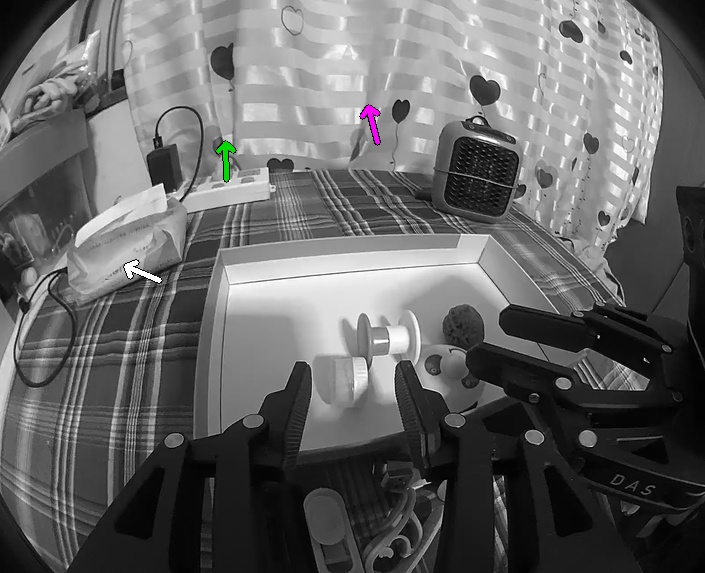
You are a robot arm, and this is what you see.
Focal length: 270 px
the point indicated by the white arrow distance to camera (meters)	0.179
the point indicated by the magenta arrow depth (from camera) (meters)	0.359
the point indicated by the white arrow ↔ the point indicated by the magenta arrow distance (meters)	0.403
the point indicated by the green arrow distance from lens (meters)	0.346
